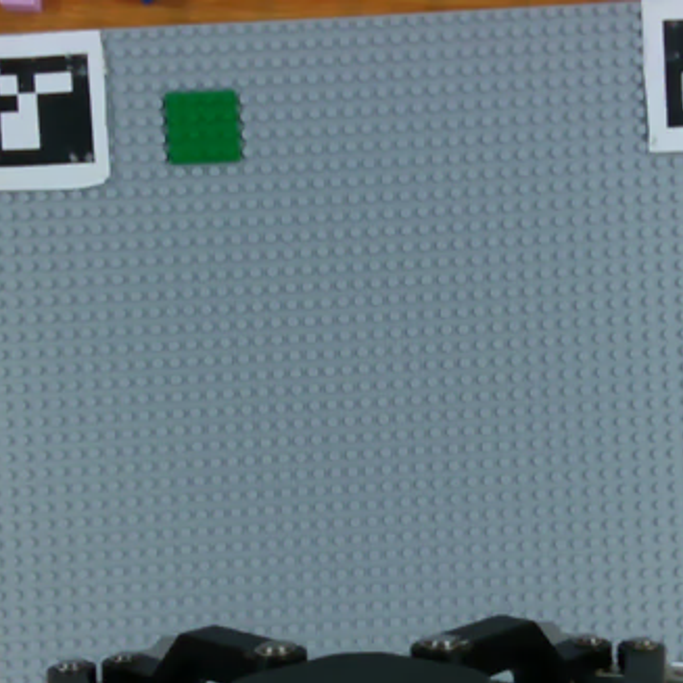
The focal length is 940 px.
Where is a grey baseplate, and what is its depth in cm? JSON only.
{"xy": [387, 374], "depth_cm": 44.2}
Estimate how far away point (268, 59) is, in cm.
43.9
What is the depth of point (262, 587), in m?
0.443
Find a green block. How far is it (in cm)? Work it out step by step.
Pixel: (201, 113)
Edges: (166, 129), (239, 125)
Apparent size = √((239 − 166)² + (129 − 125)²) = 73 px
Real size ≈ 3.4 cm
Depth = focal length × real size / apparent size = 940 × 3.4 / 73 = 43.8 cm
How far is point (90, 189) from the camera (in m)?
0.439
